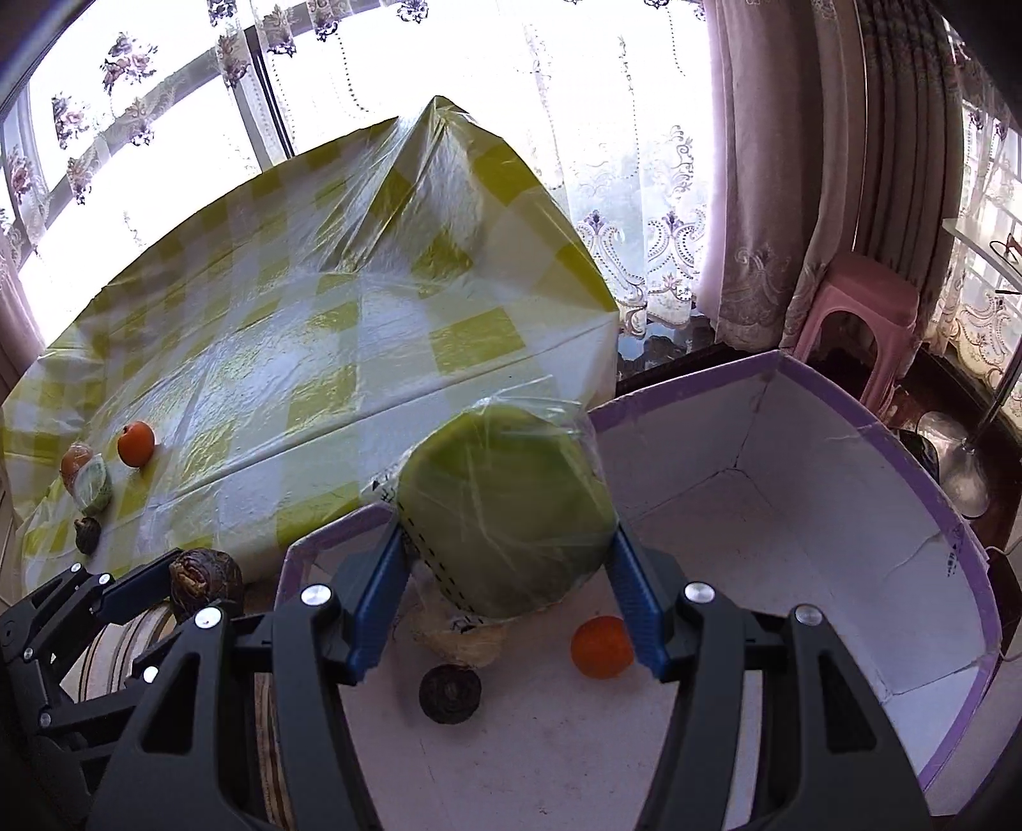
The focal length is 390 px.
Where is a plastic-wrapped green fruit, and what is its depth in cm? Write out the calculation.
Pixel: (511, 505)
Edge pixels: (413, 544), (598, 471)
Size in pixels = √((598 - 413)² + (544 - 471)²) = 199 px
Physical size ≈ 5.4 cm
Depth = focal length · physical size / size in pixels = 390 · 5.4 / 199 = 10.6 cm
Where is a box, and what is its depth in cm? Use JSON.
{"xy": [799, 563], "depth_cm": 20.9}
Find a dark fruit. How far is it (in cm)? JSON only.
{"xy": [451, 694], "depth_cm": 18.7}
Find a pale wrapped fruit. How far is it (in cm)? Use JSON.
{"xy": [457, 640], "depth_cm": 20.5}
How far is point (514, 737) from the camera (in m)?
0.179
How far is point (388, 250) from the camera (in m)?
0.360
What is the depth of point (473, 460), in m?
0.102
